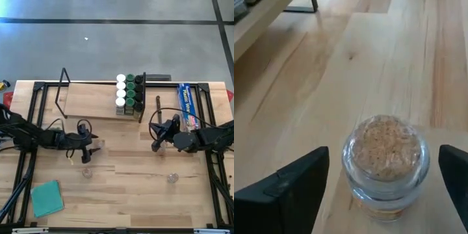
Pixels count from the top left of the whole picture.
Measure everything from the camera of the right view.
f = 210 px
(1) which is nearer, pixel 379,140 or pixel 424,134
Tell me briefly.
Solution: Weighing pixel 379,140 against pixel 424,134 for camera distance, the nearer is pixel 379,140.
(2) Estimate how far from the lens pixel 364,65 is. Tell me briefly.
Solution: Pixel 364,65 appears at a camera distance of 20.5 cm.
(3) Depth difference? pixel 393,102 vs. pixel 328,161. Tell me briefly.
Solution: The depth gap between pixel 328,161 and the farther pixel 393,102 is 6.6 cm.
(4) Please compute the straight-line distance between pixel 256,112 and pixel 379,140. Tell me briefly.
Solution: The direct distance between pixel 256,112 and pixel 379,140 works out to 13.7 cm.
